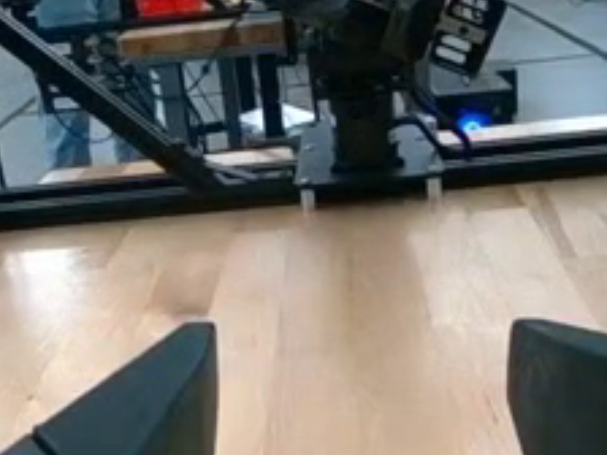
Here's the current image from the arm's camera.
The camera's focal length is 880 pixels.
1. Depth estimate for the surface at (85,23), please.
It's roughly 2113 millimeters from the lens.
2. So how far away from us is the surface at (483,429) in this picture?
Roughly 422 millimeters from the viewpoint.
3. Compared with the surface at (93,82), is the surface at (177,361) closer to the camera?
yes
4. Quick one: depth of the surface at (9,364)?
The surface at (9,364) sits about 537 millimeters away.
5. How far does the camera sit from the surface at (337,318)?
It's 547 millimeters away.
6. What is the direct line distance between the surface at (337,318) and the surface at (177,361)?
That's roughly 459 millimeters.
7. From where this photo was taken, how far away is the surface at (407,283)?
Depth: 582 millimeters.
